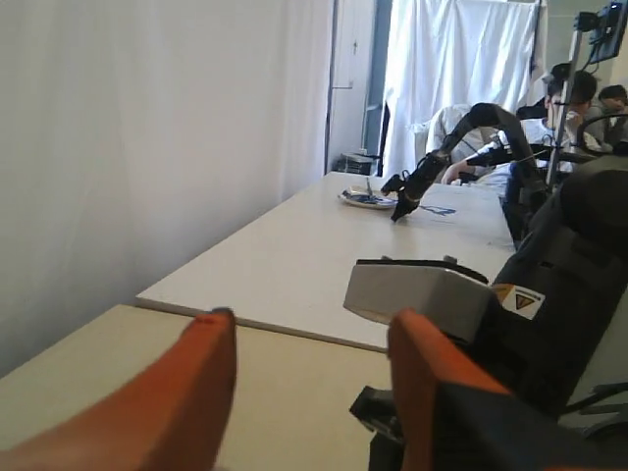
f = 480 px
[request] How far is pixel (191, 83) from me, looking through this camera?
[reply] Close to 118.0 cm.
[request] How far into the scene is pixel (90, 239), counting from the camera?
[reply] Looks like 93.6 cm.
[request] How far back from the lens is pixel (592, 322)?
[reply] Depth: 24.6 cm.
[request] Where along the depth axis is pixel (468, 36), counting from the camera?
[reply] Looks like 334.5 cm.
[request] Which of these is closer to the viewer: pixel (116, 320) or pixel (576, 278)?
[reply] The closer one is pixel (576, 278).
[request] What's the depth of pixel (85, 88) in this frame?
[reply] Maybe 86.4 cm.
